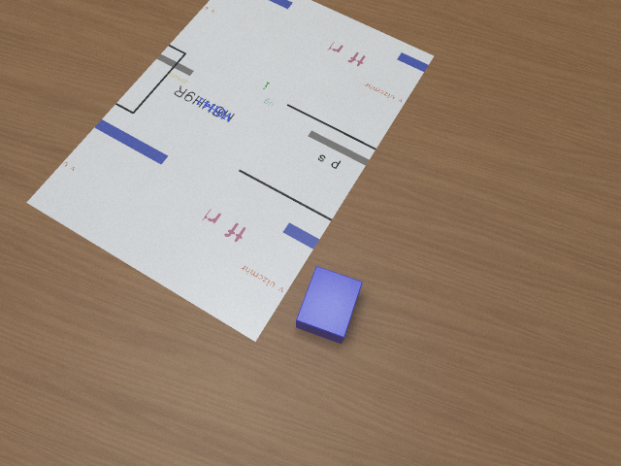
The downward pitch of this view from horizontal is 68°.
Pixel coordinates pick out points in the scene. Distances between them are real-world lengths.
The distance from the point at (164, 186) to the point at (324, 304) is 16.1 centimetres.
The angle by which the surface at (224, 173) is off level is 0°.
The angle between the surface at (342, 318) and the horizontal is 0°.
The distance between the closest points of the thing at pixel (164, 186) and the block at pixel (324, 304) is 1.2 centimetres.
